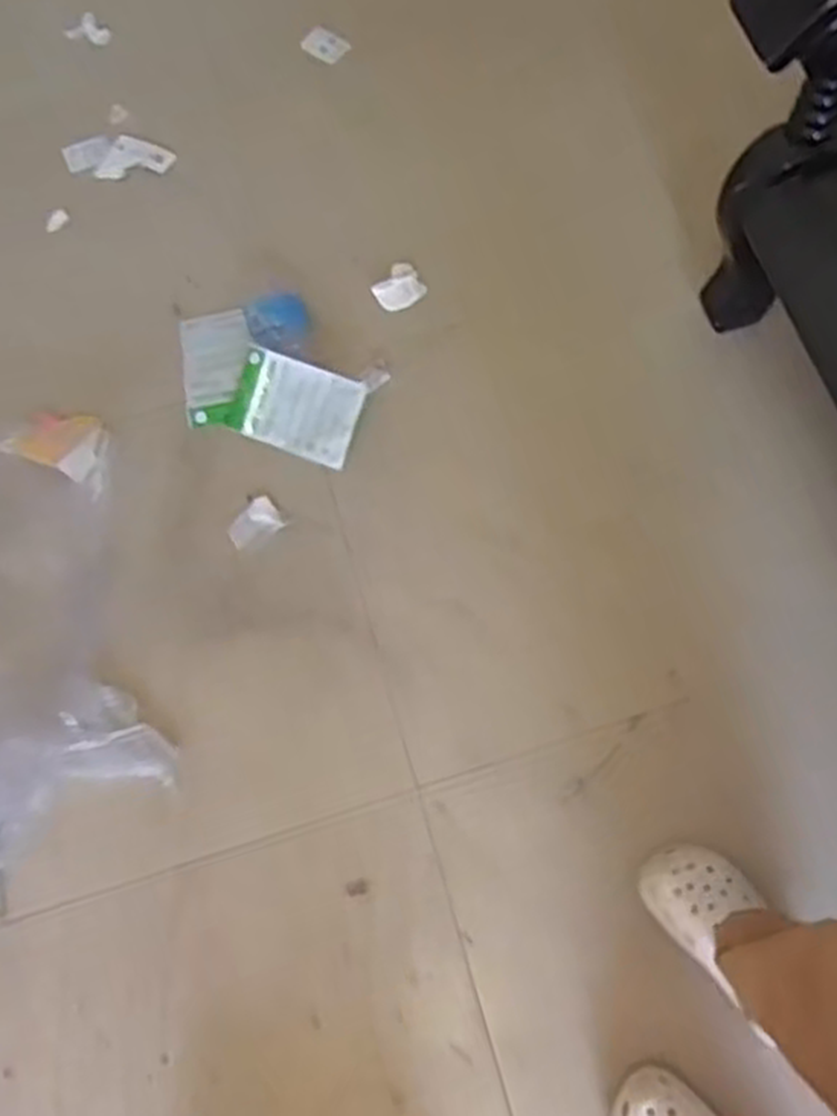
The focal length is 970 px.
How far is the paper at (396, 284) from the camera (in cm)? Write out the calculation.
Edge pixels: (378, 304), (418, 272)
Real size ~ 7.1 cm
Size in pixels = sqrt((418 - 378)**2 + (304 - 272)**2) = 51 px
Distance = focal length * real size / size in pixels = 970 * 7.1 / 51 = 135.0 cm
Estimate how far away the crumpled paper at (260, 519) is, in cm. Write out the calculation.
Edge pixels: (229, 538), (278, 507)
Real size ~ 7.3 cm
Size in pixels = sqrt((278 - 229)**2 + (538 - 507)**2) = 58 px
Distance = focal length * real size / size in pixels = 970 * 7.3 / 58 = 122.1 cm
